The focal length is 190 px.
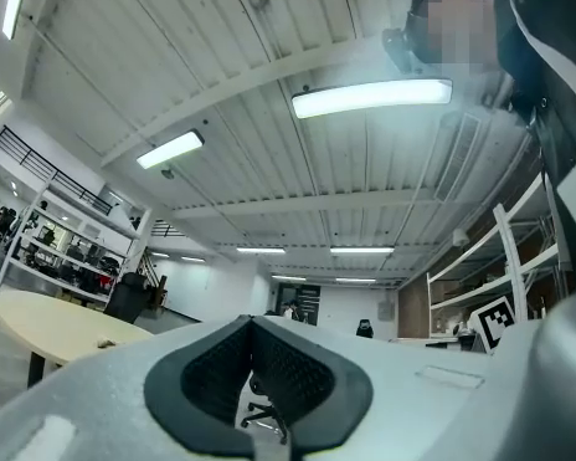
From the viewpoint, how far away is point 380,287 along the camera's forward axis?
703.1 centimetres

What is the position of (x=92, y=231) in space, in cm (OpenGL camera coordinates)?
(-790.0, -12.9, -512.6)

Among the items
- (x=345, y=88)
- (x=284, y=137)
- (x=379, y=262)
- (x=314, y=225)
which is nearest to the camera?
(x=345, y=88)

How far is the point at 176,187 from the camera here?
2973 millimetres

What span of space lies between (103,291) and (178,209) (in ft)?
8.682

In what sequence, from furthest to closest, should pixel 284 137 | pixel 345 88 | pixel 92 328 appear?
pixel 284 137 → pixel 345 88 → pixel 92 328

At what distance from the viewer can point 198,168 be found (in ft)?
8.218

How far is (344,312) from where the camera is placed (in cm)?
680.4

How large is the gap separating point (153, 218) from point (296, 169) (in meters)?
3.145

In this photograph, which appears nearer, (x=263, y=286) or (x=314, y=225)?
(x=314, y=225)

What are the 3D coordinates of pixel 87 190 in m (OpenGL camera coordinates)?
(-7.793, 1.566, -4.706)

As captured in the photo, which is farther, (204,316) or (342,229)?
(204,316)

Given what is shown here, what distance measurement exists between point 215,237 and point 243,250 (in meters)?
1.166

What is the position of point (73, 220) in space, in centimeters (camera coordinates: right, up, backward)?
(-826.1, 32.1, -441.3)

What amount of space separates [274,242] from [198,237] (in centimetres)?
208.2

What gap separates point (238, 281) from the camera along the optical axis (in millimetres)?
5706

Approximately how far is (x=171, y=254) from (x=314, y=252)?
15.834 ft

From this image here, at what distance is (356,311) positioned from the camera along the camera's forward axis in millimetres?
6780

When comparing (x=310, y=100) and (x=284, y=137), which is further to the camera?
(x=284, y=137)

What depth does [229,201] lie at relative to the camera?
329.3 centimetres

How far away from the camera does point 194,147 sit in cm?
167.1

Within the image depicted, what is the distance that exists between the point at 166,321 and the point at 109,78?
5.895 m

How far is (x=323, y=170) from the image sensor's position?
2.402m
